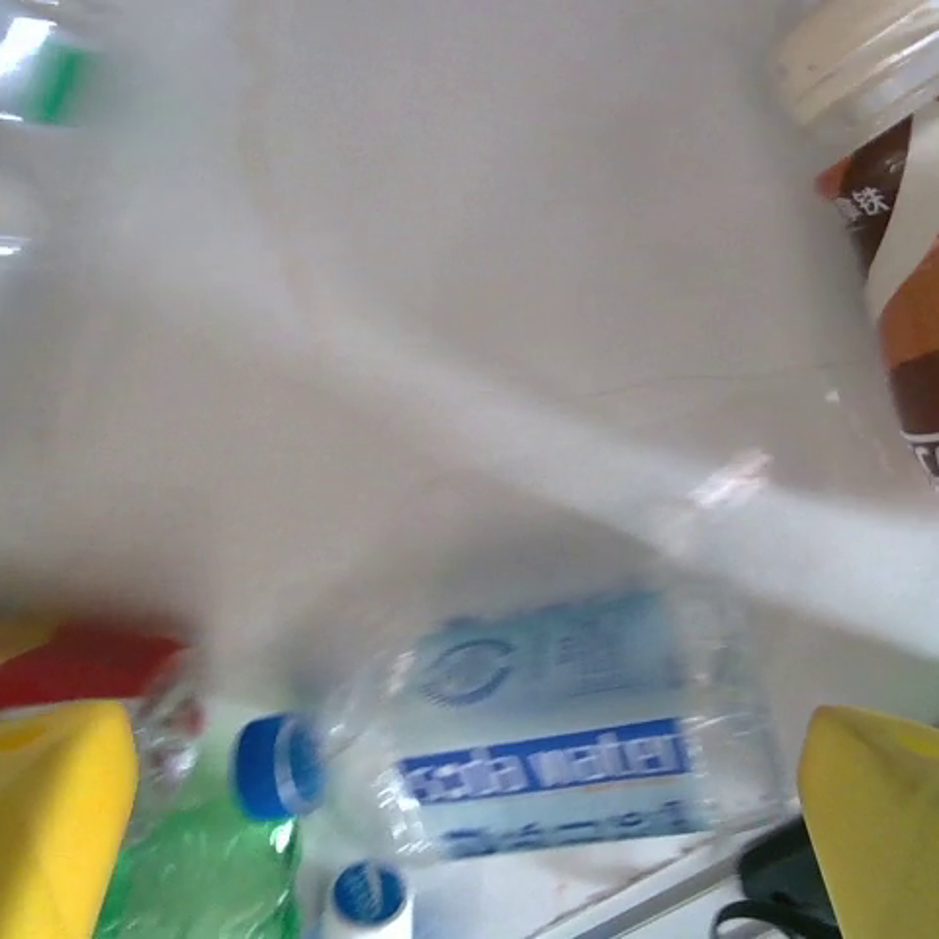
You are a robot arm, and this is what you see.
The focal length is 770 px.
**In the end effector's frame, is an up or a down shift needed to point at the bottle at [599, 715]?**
down

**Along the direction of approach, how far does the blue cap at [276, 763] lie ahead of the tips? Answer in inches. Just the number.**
3.9

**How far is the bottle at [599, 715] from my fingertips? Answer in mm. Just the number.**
106

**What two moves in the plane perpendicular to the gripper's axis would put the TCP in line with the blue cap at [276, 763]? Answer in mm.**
left 57, down 113

